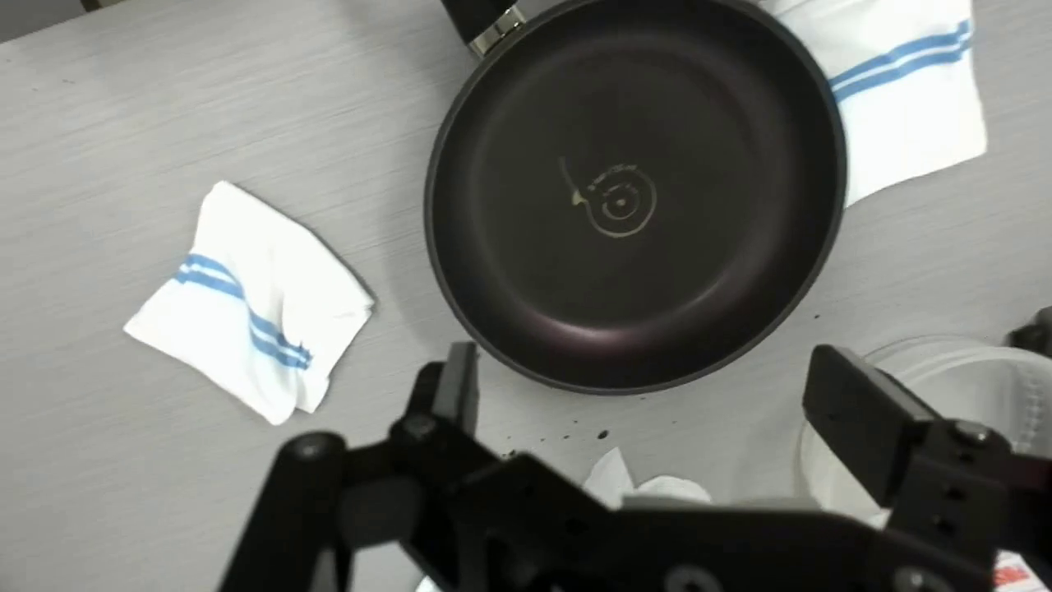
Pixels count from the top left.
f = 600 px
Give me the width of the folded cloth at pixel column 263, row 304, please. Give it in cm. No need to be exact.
about 14 cm

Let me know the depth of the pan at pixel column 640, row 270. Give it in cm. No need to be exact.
about 50 cm

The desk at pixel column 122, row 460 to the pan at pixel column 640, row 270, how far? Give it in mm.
about 506 mm

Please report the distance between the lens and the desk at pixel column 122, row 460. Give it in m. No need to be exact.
about 0.56 m

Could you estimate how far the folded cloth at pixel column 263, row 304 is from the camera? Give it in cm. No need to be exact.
about 46 cm

